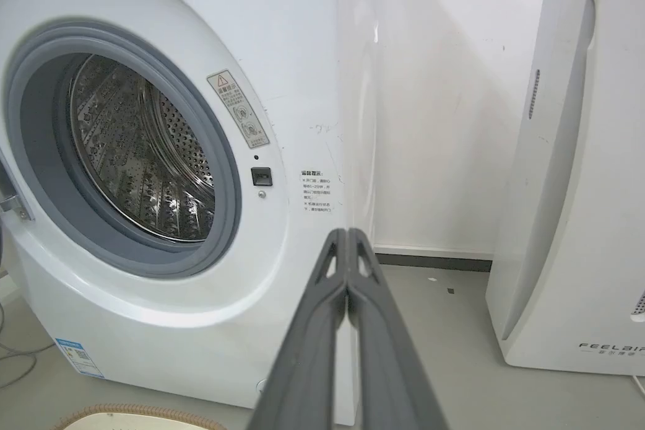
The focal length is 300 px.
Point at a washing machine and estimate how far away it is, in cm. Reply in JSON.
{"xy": [162, 121], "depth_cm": 76.4}
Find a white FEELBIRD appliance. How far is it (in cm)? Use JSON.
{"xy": [613, 299], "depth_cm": 49.8}
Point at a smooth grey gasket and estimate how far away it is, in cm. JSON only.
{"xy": [143, 258], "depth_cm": 47.1}
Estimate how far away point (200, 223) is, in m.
0.734
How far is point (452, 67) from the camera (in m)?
0.697
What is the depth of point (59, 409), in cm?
59.5
